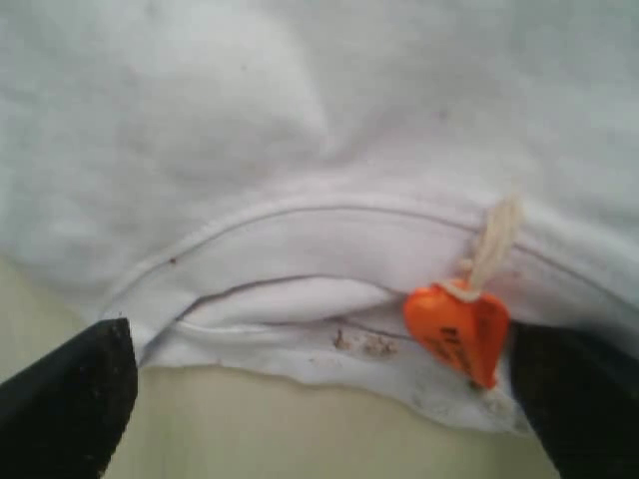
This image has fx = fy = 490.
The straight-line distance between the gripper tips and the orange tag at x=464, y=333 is 3.5 cm.
